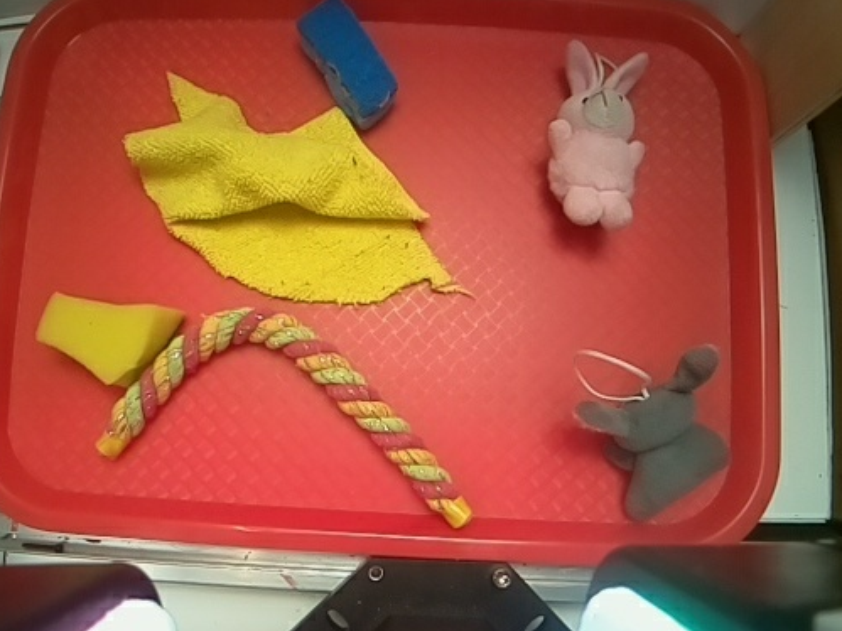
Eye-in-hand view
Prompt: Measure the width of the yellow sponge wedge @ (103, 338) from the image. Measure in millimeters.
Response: 39

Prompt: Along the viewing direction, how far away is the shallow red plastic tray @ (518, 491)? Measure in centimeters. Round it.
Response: 28

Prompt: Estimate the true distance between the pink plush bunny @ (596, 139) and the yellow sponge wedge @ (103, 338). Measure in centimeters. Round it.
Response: 26

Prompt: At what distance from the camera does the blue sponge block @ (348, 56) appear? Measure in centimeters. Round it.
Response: 29

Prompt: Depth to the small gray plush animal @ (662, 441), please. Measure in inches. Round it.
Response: 10

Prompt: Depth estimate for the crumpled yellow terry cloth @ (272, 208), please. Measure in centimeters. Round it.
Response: 29

